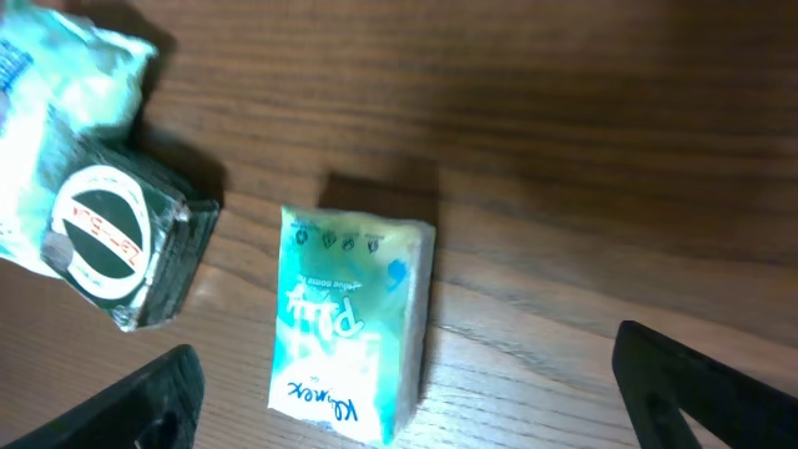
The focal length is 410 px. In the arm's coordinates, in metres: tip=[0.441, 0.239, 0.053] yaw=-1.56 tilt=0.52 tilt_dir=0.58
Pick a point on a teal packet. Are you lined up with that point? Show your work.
Teal packet: pixel (355, 256)
Where the gripper would land: (442, 315)
Error right in the image ≈ -0.022 m
Error up in the image ≈ 0.024 m
Image right, in the arm's axes = (cos(yaw), sin(yaw)) = (cos(-1.56), sin(-1.56)) = (0.011, -1.000)
Image up, in the arm's axes = (-sin(yaw), cos(yaw)) = (1.000, 0.011)
Move = error right × image right + error up × image up = -0.022 × (0.011, -1.000) + 0.024 × (1.000, 0.011) = (0.024, 0.022) m
New position = tip + move = (0.441, 0.239) + (0.024, 0.022) = (0.465, 0.261) m
Length of the move = √(0.024² + 0.022²) = 0.033 m
Lined up (within 0.02 m)? 0.033 ≥ 0.02, so no
